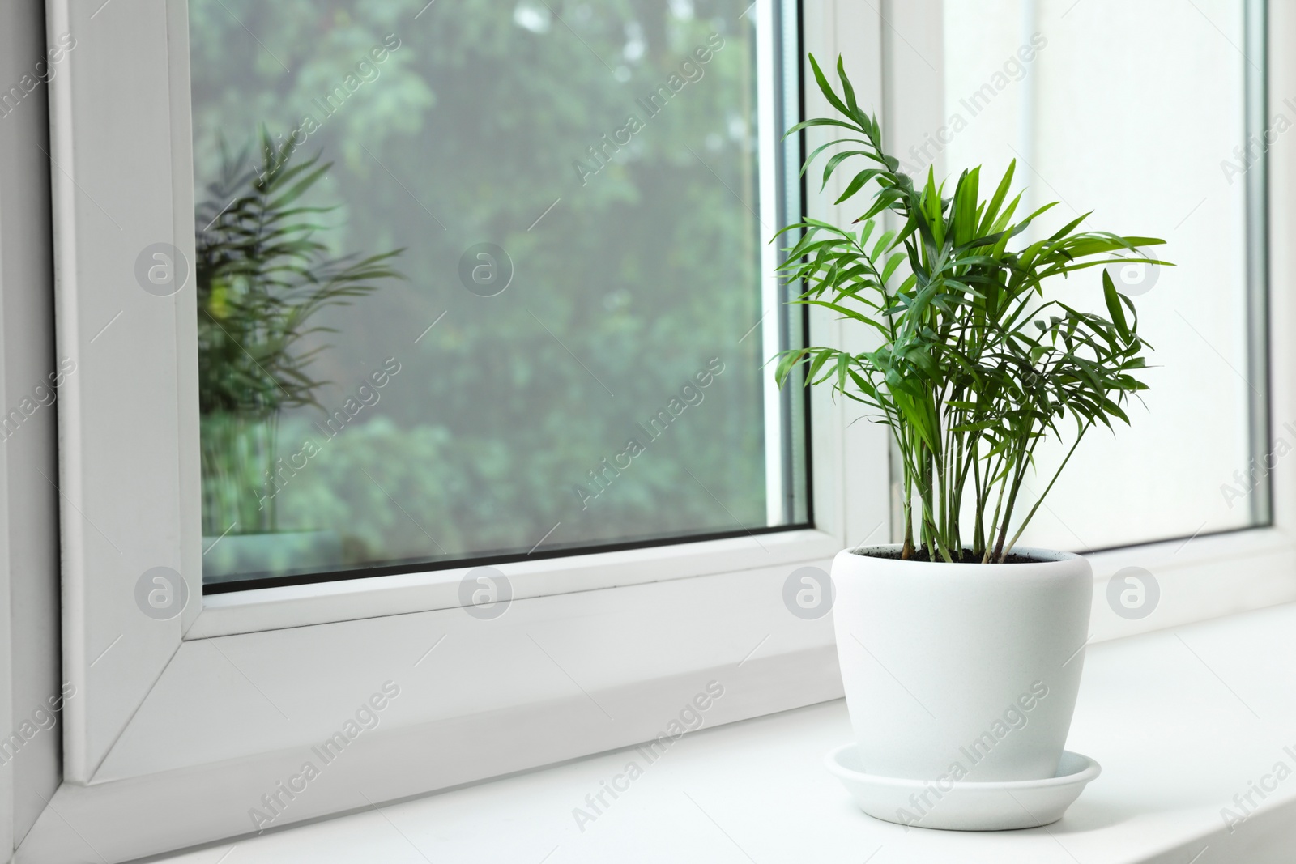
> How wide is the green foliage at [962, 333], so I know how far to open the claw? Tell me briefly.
Best guess: 21 centimetres.
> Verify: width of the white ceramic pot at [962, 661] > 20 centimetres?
no
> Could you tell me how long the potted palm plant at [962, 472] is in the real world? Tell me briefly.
It's about 39 centimetres long.
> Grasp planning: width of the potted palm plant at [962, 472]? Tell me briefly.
It's about 18 centimetres across.
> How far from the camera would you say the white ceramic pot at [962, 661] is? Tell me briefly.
Its depth is about 72 centimetres.
